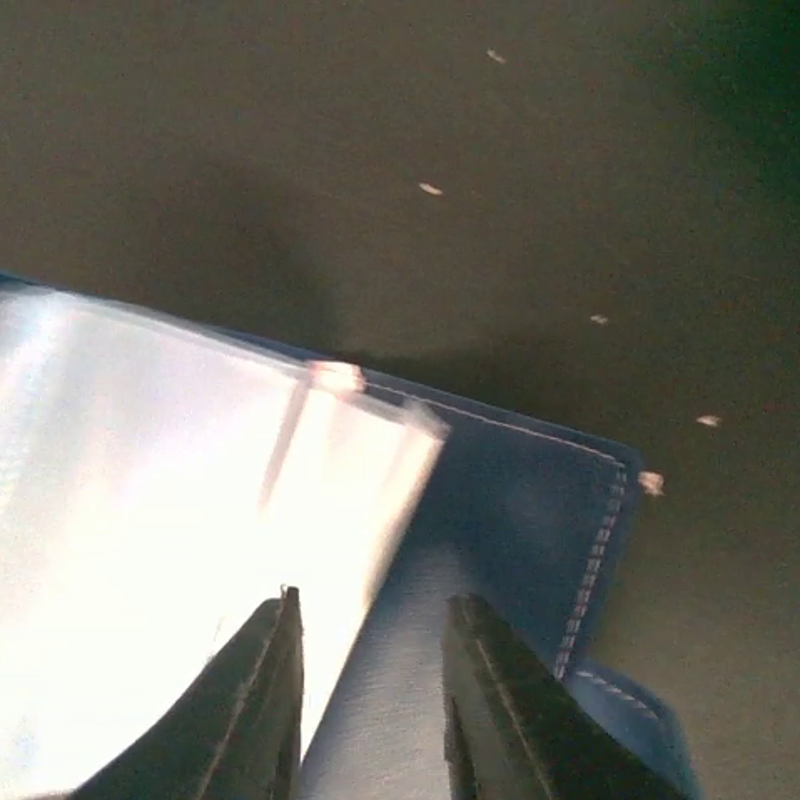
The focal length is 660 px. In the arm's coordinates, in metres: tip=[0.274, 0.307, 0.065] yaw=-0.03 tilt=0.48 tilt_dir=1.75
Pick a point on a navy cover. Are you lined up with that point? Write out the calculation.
Navy cover: pixel (513, 518)
Going straight down, the gripper lands at: (396, 557)
Offset right in the picture ≈ 0.026 m
Offset up in the picture ≈ 0.009 m
Picture right, in the arm's axes = (cos(yaw), sin(yaw)) = (cos(-0.03), sin(-0.03)) = (1.000, -0.030)
Picture up, in the arm's axes = (-sin(yaw), cos(yaw)) = (0.030, 1.000)
Move = offset right × picture right + offset up × picture up = 0.026 × (1.000, -0.030) + 0.009 × (0.030, 1.000) = (0.026, 0.008) m
Goal = tip + move = (0.274, 0.307) + (0.026, 0.008) = (0.300, 0.315) m
Length of the move = √(0.026² + 0.008²) = 0.027 m
Lined up (within 0.02 m)? 0.027 ≥ 0.02, so no
